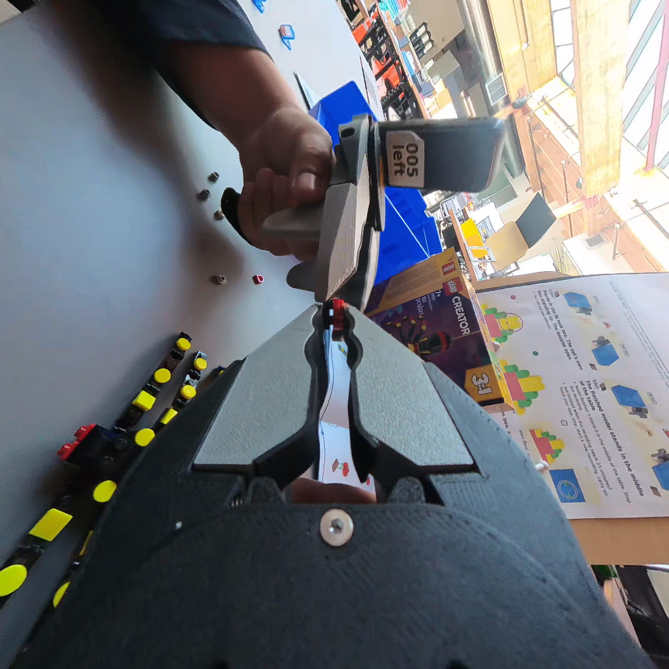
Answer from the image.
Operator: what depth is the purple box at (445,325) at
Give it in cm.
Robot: 32.1 cm
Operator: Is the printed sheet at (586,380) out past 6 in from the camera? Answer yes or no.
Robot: yes
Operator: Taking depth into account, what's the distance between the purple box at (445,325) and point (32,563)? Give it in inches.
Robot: 13.2 in
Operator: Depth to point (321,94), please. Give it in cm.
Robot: 60.4 cm
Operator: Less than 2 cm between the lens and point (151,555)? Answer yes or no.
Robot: no
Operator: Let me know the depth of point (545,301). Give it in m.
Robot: 0.389 m
